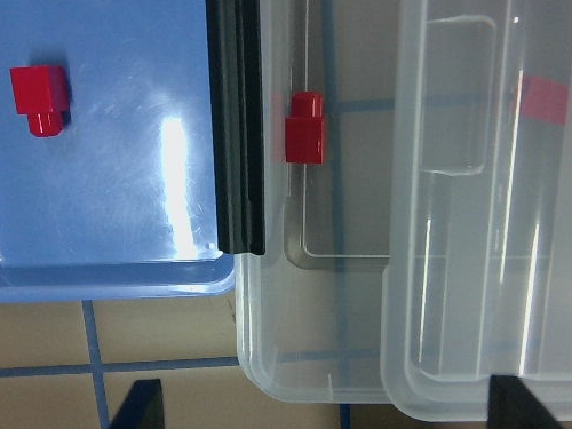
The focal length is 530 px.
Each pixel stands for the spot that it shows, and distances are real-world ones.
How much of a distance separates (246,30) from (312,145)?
0.169 meters

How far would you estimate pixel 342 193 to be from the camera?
47.6 centimetres

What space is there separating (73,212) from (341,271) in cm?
25.2

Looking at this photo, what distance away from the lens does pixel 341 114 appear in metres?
0.457

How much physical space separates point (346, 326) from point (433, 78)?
242 millimetres

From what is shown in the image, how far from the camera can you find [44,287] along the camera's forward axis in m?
0.476

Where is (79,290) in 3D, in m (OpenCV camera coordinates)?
(-0.185, 0.068, 0.476)

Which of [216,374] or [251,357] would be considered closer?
[251,357]

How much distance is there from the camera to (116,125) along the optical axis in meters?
0.463

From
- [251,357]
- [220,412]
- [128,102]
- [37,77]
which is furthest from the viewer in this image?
[220,412]

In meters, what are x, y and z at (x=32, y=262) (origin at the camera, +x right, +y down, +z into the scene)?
(-0.236, 0.045, 0.494)

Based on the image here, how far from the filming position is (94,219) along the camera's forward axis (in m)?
0.484

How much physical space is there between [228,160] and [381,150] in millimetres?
215

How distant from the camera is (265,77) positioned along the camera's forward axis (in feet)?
0.915

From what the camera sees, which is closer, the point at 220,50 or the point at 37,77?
the point at 220,50

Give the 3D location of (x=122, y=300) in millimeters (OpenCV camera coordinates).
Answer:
(-155, 82, 506)

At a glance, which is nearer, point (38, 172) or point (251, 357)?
point (251, 357)

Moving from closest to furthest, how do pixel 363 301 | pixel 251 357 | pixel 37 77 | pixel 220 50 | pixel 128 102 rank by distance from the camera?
1. pixel 220 50
2. pixel 251 357
3. pixel 37 77
4. pixel 128 102
5. pixel 363 301

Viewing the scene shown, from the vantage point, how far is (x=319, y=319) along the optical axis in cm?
50.9

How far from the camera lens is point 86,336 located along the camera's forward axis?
0.517 m

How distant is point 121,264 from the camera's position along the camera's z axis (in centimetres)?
49.5

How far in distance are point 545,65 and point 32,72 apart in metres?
0.424

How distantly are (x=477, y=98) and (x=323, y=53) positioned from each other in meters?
0.139
